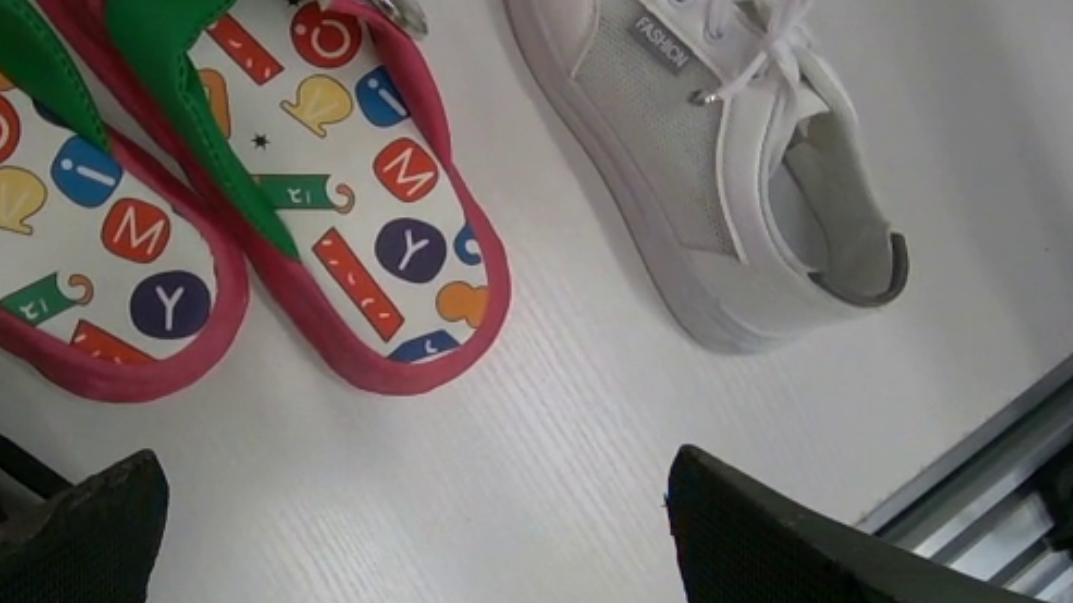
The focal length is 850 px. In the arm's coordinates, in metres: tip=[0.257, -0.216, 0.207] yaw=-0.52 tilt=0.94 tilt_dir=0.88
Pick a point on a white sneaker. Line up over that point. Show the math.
White sneaker: at (673, 57)
Going straight down, the gripper lands at: (307, 431)
Offset right in the image ≈ 0.132 m
Offset up in the image ≈ 0.140 m
Image right, in the arm's axes = (cos(yaw), sin(yaw)) = (cos(-0.52), sin(-0.52)) = (0.868, -0.497)
Image up, in the arm's axes = (-sin(yaw), cos(yaw)) = (0.497, 0.868)
Move = offset right · image right + offset up · image up = 0.132 · (0.868, -0.497) + 0.140 · (0.497, 0.868) = (0.184, 0.056) m
New position = tip + move = (0.257, -0.216) + (0.184, 0.056) = (0.441, -0.160) m
Length of the move = √(0.184² + 0.056²) = 0.192 m
Lined up before moving (within 0.02 m)? 0.192 ≥ 0.02, so no
